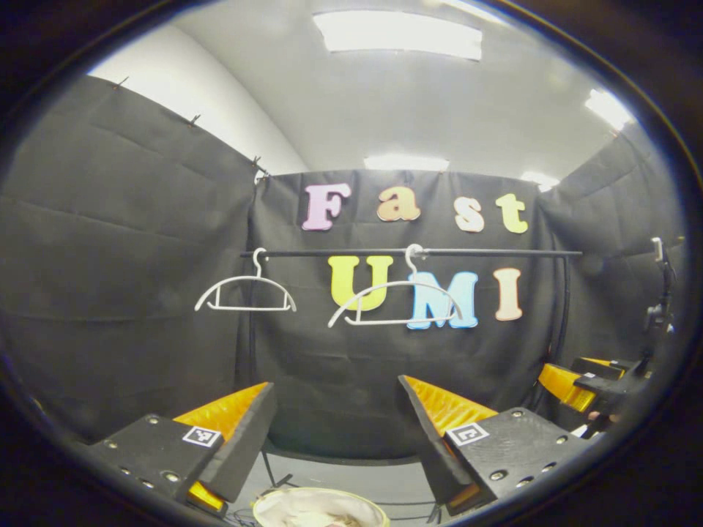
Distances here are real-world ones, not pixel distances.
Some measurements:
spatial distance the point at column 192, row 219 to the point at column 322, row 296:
33.0 inches
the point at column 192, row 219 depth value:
38.3 inches
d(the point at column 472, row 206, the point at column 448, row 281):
20.0 inches
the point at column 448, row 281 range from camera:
43.7 inches
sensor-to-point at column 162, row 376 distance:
26.6 inches
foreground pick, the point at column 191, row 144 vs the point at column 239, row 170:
the point at column 191, row 144
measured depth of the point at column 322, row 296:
48.7 inches
